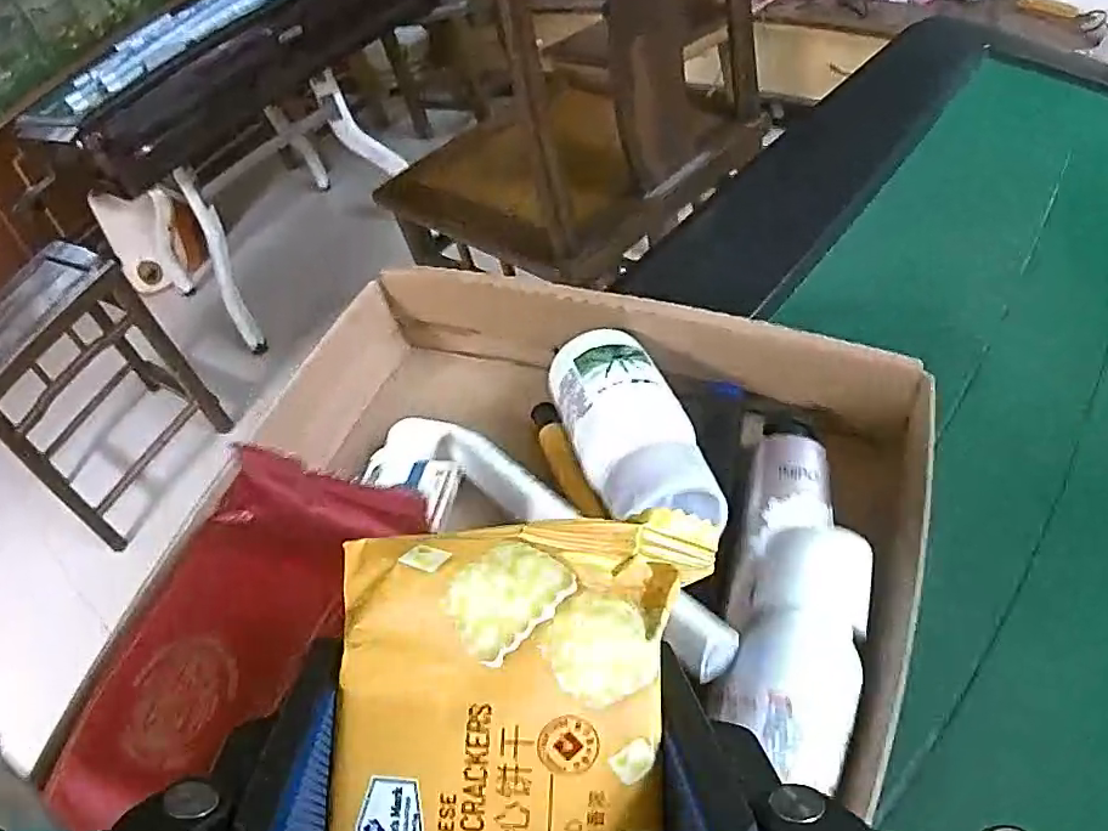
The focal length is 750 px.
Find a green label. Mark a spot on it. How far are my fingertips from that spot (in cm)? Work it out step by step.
Where the fingertips would meet: at (489, 670), depth ≈ 12.9 cm
Green label: at (618, 416), depth ≈ 20.3 cm
Forward = object depth − fingertip depth = 20.3 − 12.9 = 7.4 cm
Right of the fingertips ≈ 3.6 cm
Down from the fingertips ≈ -5.0 cm
Total distance = √(forward² + right² + down²) = √(7.4² + 3.6² + (-5.0)²) = 9.6 cm
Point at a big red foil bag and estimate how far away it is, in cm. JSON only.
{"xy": [218, 671], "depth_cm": 17.8}
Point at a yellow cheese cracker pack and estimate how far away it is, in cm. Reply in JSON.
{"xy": [503, 725], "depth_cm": 9.8}
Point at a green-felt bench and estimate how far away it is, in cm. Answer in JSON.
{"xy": [1104, 306], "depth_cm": 22.9}
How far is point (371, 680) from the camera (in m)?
0.103
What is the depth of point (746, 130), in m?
0.901
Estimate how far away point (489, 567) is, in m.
0.115
